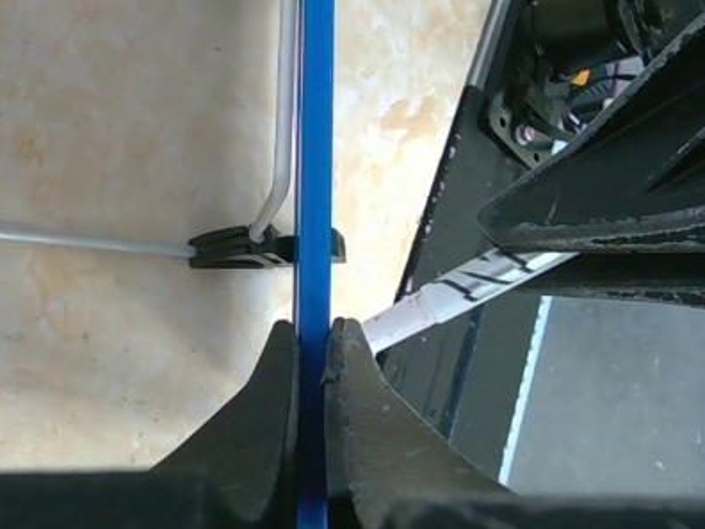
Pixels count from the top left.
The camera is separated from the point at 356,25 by 0.417 meters.
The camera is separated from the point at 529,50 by 0.512 meters.
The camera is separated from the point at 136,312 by 0.316 meters.
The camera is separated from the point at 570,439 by 0.535 meters.
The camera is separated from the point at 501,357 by 0.482 meters.
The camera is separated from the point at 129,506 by 0.033 meters.
